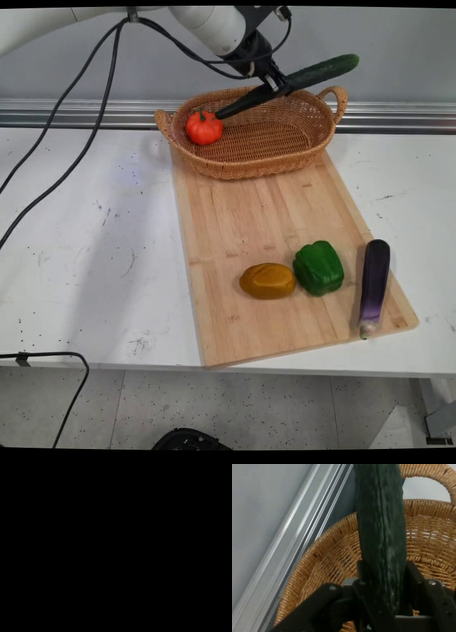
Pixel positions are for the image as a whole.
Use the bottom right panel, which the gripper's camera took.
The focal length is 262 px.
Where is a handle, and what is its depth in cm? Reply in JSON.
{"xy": [447, 476], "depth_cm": 26.2}
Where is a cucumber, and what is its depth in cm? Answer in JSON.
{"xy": [379, 510], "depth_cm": 14.5}
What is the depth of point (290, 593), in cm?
29.6
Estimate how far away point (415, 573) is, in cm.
14.9
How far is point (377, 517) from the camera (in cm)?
14.5
